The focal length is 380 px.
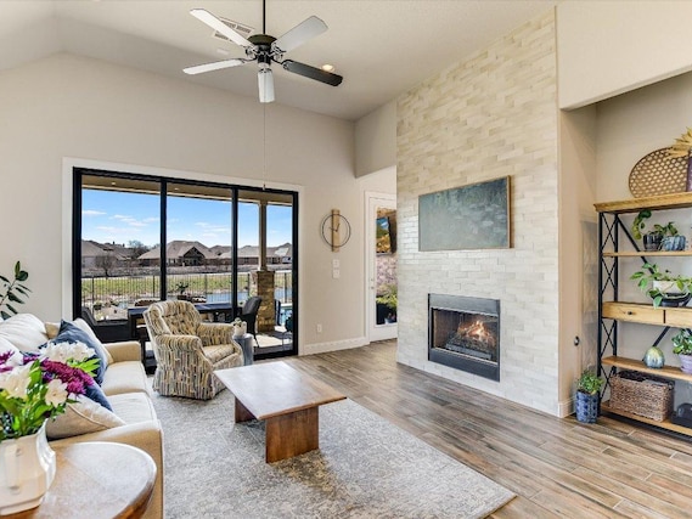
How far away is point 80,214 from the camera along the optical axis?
14.1 feet

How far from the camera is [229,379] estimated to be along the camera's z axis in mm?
3051

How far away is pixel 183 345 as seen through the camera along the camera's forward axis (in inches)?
144

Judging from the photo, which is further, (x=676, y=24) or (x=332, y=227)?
(x=332, y=227)

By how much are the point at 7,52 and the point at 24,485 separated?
165 inches

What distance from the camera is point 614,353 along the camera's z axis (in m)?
3.65

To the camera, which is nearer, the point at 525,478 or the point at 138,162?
the point at 525,478

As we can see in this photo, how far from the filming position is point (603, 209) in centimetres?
334

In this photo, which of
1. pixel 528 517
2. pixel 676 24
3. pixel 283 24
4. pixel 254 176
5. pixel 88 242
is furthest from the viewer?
pixel 254 176

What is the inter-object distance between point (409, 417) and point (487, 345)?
1.27 metres

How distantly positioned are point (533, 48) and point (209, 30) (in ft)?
10.0

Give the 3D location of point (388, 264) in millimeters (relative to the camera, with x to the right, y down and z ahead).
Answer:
(763, 86, 6907)

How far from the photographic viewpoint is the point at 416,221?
4896 mm

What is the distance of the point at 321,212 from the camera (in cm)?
584

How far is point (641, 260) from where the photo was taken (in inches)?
138

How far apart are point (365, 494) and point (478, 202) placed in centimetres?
297

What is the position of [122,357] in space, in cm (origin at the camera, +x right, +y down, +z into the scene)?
(-208, 91, 352)

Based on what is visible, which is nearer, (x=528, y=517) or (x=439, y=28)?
(x=528, y=517)

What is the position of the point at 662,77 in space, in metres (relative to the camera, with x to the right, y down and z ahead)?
(2.30, -1.33, 2.82)

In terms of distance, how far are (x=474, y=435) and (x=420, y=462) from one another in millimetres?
665

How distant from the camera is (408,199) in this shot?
5048mm

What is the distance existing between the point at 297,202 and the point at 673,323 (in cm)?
444

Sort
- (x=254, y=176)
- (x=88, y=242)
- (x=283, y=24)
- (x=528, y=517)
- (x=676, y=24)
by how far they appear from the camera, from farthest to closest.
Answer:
(x=254, y=176) > (x=88, y=242) > (x=283, y=24) > (x=676, y=24) > (x=528, y=517)
